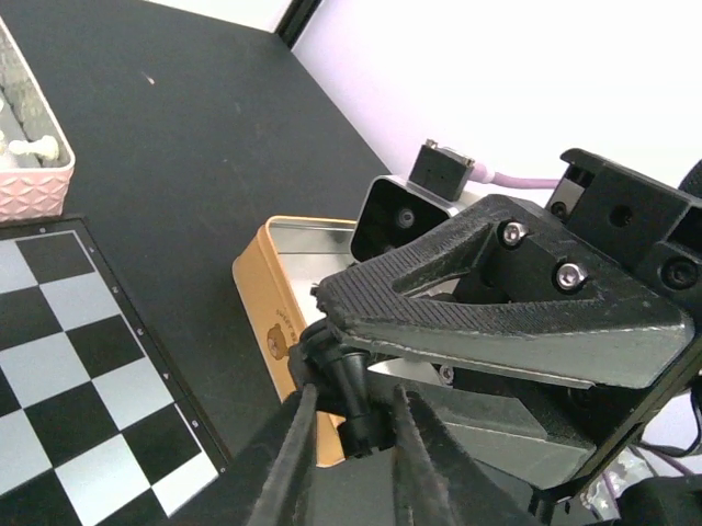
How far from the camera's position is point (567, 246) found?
115 millimetres

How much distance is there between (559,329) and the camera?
8.9cm

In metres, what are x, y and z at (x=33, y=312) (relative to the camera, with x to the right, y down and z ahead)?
(-0.172, 0.025, 0.229)

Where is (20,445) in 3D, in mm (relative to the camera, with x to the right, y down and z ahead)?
(-152, 82, 194)

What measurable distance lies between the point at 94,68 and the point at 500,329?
0.450 meters

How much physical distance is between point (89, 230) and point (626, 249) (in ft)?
0.964

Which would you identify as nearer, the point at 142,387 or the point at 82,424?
the point at 82,424

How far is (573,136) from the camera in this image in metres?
0.560

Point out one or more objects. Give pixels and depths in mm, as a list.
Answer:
- open gold tin [280,318]: 308 mm
- board [66,362]: 225 mm

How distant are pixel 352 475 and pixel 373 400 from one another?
0.247 meters

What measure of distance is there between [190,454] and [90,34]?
1.355 ft

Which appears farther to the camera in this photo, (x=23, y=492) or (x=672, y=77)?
(x=672, y=77)

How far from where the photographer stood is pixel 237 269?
0.343 meters

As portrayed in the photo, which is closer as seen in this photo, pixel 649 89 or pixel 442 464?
pixel 442 464

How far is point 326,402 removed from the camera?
0.308 ft

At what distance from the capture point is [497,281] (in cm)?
12.7

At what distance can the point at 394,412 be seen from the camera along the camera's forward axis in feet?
0.288

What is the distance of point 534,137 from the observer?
1.916 ft
